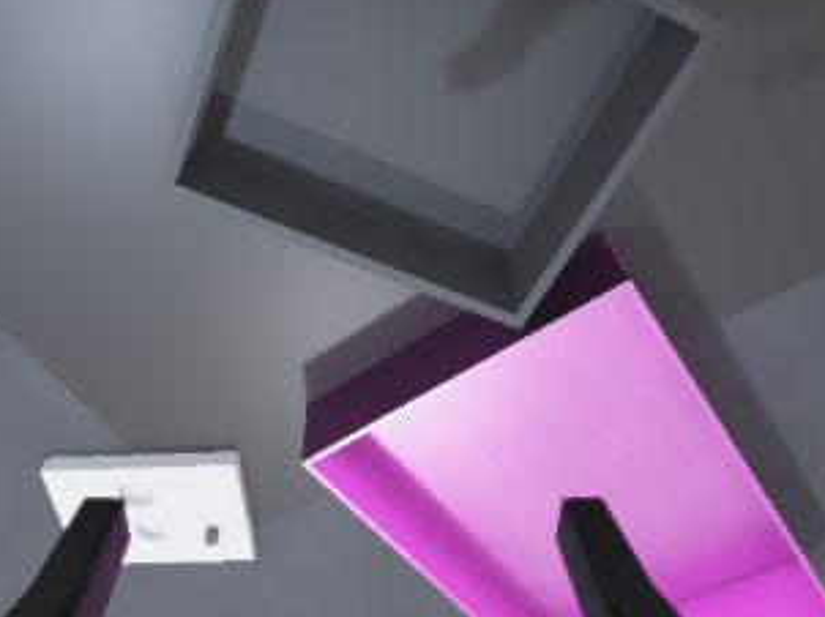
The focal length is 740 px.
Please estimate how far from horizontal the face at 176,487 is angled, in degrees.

0

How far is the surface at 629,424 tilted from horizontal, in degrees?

0

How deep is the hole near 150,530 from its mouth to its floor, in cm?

0.7

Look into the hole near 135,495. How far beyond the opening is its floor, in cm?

0.8

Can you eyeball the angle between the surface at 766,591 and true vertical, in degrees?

1

